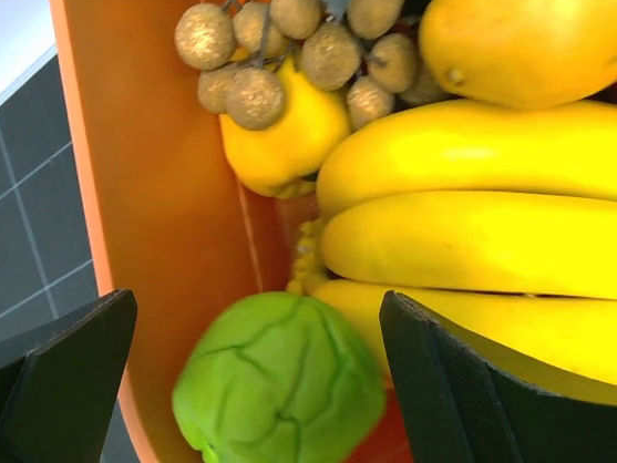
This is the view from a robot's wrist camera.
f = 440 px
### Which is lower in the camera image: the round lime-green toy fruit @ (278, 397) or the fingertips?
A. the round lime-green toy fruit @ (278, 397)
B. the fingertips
A

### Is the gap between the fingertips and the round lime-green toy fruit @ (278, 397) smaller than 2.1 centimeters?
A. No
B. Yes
A

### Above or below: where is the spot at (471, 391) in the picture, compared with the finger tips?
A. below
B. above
A

